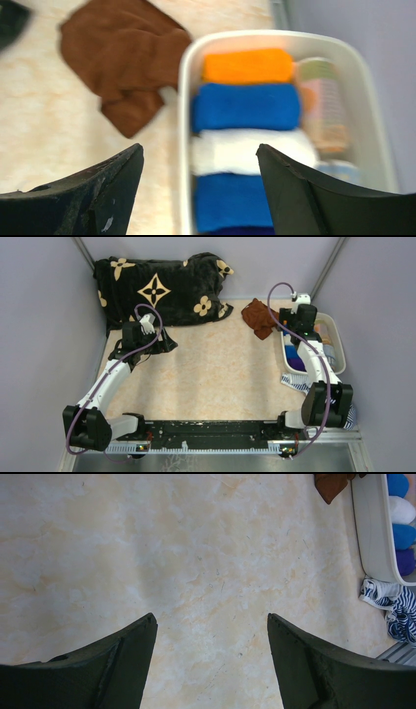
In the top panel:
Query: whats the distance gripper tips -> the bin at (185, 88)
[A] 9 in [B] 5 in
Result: B
